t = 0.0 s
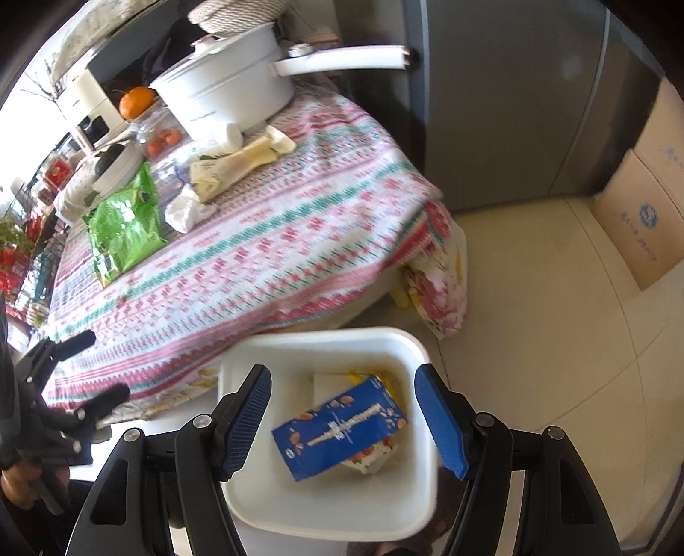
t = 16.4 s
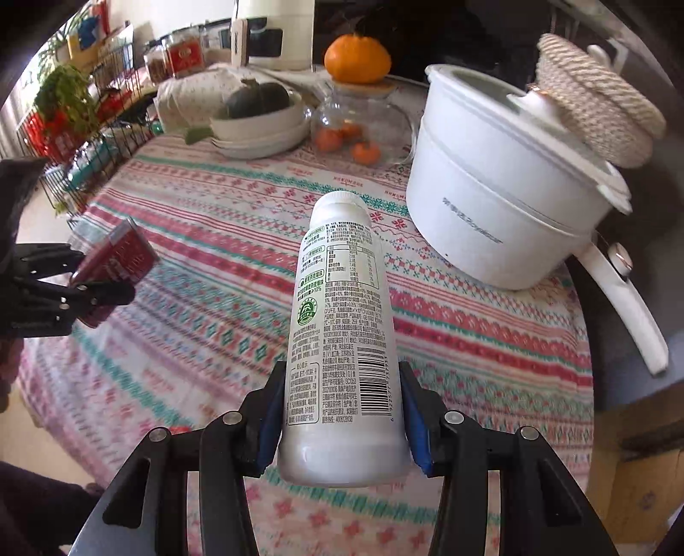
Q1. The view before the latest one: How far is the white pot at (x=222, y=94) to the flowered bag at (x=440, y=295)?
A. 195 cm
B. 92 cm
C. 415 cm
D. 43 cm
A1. D. 43 cm

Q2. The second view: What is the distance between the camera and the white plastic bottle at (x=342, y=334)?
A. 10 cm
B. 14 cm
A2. A. 10 cm

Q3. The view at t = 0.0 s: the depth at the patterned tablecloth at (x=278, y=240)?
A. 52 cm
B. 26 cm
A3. B. 26 cm

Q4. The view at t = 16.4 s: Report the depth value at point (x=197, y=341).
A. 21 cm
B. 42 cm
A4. A. 21 cm

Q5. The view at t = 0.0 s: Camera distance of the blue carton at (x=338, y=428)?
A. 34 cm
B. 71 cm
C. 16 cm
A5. A. 34 cm

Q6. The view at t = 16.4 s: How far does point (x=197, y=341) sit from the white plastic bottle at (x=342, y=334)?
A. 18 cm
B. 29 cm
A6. A. 18 cm

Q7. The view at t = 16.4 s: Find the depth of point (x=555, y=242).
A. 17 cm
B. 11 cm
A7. A. 17 cm

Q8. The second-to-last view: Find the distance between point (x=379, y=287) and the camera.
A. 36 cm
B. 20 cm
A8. A. 36 cm

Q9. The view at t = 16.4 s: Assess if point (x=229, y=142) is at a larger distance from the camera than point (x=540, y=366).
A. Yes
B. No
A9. A. Yes

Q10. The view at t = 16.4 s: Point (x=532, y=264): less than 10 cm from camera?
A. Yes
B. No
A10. B. No

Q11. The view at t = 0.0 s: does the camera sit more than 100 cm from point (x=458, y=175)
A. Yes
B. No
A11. B. No

